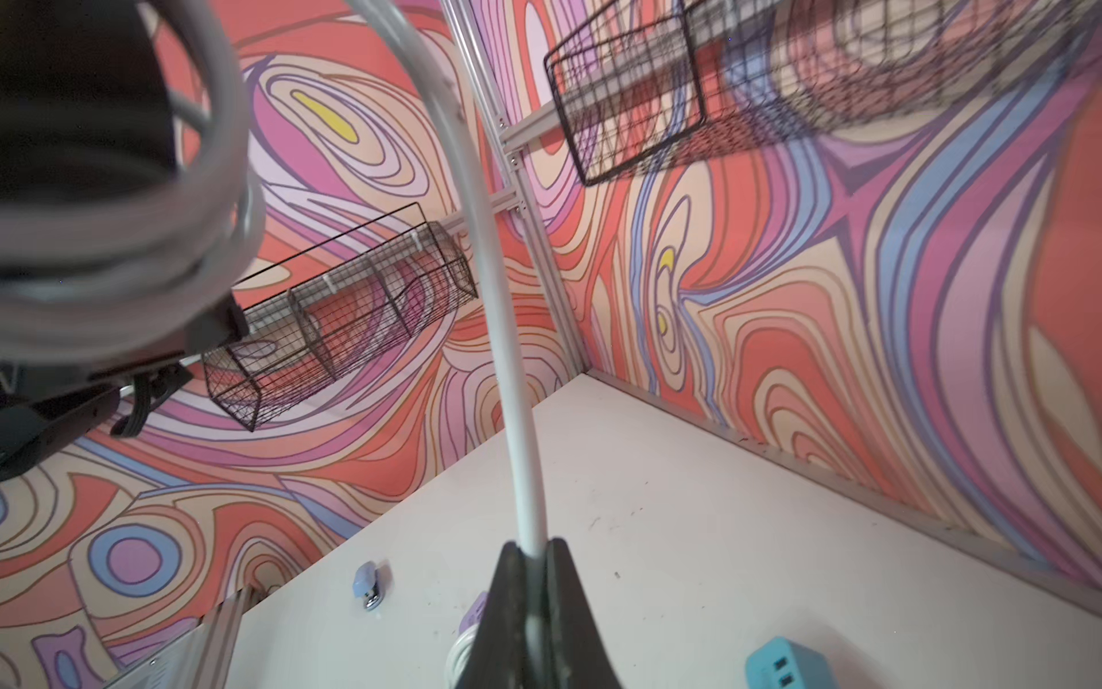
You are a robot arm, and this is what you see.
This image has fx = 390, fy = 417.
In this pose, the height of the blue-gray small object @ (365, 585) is 1.4 inches.
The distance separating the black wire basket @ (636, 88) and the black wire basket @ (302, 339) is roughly 23.1 inches.
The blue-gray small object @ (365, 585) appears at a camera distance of 20.2 inches.
